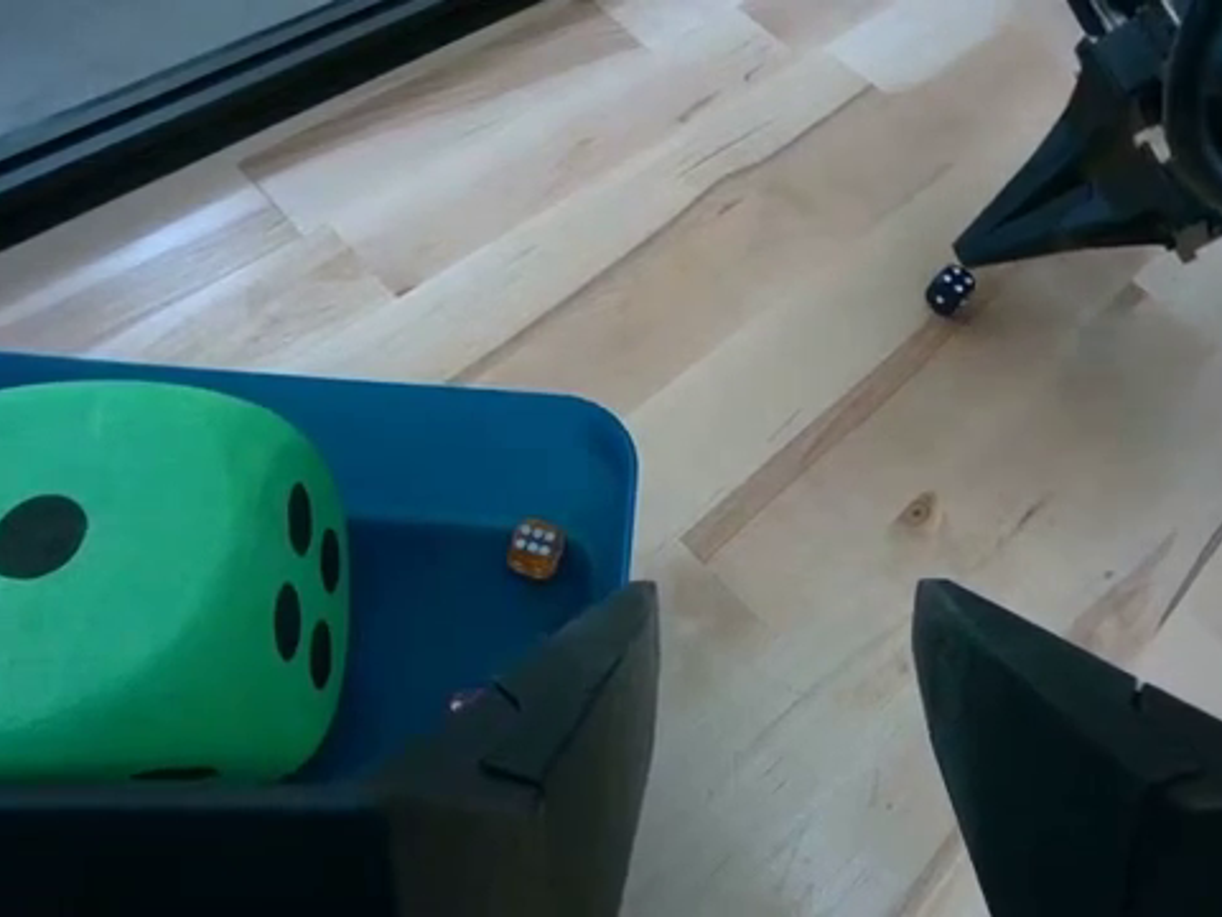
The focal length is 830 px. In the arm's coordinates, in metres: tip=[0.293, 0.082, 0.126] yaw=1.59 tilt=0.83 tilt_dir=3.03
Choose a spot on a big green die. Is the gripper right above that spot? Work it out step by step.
Big green die: at (113, 574)
Where the gripper would land: (683, 757)
Offset right in the image ≈ -0.119 m
Offset up in the image ≈ 0.020 m
Image right, in the arm's axes = (cos(yaw), sin(yaw)) = (cos(1.59), sin(1.59)) = (-0.019, 1.000)
Image up, in the arm's axes = (-sin(yaw), cos(yaw)) = (-1.000, -0.019)
Move = offset right × image right + offset up × image up = -0.119 × (-0.019, 1.000) + 0.020 × (-1.000, -0.019) = (-0.018, -0.119) m
New position = tip + move = (0.293, 0.082) + (-0.018, -0.119) = (0.275, -0.037) m
Length of the move = √((-0.018)² + (-0.119)²) = 0.120 m
Lined up (within 0.02 m)? 0.120 ≥ 0.02, so no
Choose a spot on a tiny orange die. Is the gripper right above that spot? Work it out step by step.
Tiny orange die: at (538, 551)
Where the gripper would land: (683, 757)
Offset right in the image ≈ -0.045 m
Offset up in the image ≈ 0.056 m
Image right, in the arm's axes = (cos(yaw), sin(yaw)) = (cos(1.59), sin(1.59)) = (-0.019, 1.000)
Image up, in the arm's axes = (-sin(yaw), cos(yaw)) = (-1.000, -0.019)
Move = offset right × image right + offset up × image up = -0.045 × (-0.019, 1.000) + 0.056 × (-1.000, -0.019) = (-0.055, -0.046) m
New position = tip + move = (0.293, 0.082) + (-0.055, -0.046) = (0.238, 0.036) m
Length of the move = √((-0.055)² + (-0.046)²) = 0.072 m
Lined up (within 0.02 m)? 0.072 ≥ 0.02, so no
